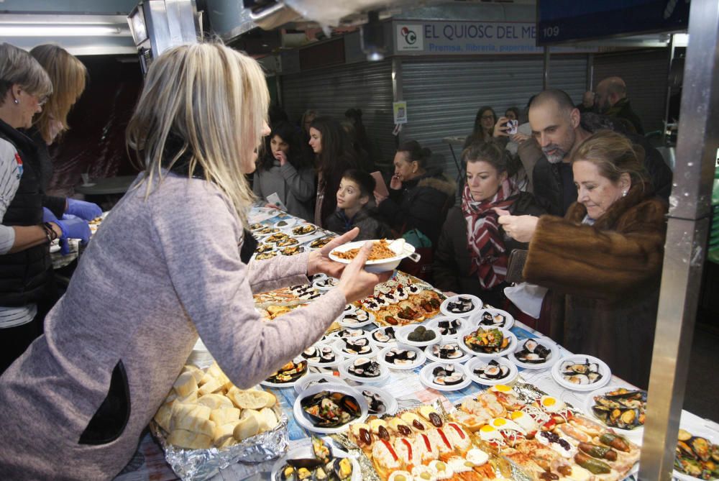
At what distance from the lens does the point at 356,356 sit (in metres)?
2.05

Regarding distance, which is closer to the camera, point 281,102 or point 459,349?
point 459,349

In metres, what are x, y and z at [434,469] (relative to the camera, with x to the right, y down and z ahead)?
(0.21, 0.65, 1.37)

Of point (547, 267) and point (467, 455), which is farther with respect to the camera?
point (547, 267)

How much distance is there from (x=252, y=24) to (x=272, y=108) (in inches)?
117

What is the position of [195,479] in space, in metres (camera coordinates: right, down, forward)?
(-0.46, 0.68, 1.36)

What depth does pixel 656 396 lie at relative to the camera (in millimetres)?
1125

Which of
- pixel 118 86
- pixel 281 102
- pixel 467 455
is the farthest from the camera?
pixel 118 86

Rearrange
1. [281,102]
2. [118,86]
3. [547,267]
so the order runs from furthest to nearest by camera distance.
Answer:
[118,86] > [281,102] > [547,267]

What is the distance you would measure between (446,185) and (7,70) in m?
2.73

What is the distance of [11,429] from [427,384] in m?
1.30

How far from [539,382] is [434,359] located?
16.2 inches

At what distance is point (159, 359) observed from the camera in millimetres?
1246

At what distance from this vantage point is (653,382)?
1.12 m

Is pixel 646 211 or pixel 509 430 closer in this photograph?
pixel 509 430

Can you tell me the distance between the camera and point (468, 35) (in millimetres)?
3535

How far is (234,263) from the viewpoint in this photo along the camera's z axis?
1111 millimetres

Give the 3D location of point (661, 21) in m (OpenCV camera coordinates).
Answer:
(1.48, -1.07, 2.37)

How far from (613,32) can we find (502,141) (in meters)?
0.85

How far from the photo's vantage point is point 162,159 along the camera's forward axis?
1204 millimetres

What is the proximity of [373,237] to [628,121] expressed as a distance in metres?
2.16

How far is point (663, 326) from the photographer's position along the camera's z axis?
1075 millimetres

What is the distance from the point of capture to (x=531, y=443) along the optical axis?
1.46 metres
